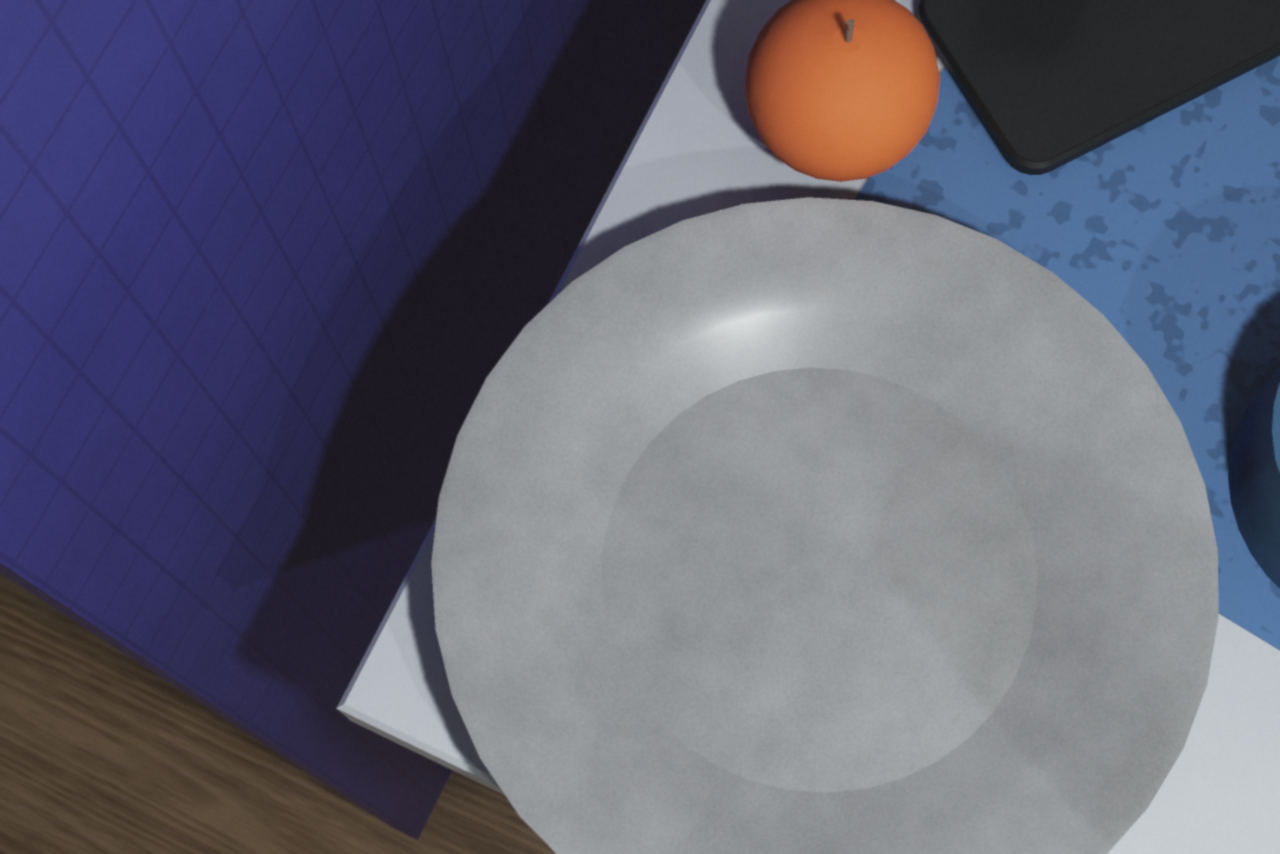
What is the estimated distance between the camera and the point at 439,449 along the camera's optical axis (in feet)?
2.86

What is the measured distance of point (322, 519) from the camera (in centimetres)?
74.8

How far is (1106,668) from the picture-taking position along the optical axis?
1.837ft

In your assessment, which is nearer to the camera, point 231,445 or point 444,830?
point 231,445

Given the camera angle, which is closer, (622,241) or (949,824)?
(949,824)

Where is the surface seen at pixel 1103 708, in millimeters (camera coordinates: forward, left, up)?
(555, -136, -83)

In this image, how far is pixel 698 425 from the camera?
1.956 feet

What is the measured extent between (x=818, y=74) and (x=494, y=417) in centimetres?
14.4

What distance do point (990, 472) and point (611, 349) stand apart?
0.408ft

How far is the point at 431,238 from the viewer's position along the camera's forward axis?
0.73m

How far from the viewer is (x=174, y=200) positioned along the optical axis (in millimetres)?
507

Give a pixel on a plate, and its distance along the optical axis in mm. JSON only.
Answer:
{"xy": [824, 550], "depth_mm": 582}

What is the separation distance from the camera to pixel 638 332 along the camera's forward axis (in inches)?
23.42

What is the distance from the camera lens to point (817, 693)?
569 millimetres

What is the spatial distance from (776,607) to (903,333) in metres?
0.10

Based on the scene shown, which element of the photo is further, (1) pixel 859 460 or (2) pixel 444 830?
(2) pixel 444 830

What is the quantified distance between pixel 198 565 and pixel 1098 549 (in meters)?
0.30

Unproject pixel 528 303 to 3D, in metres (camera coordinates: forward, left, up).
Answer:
(0.914, 0.054, 0.060)
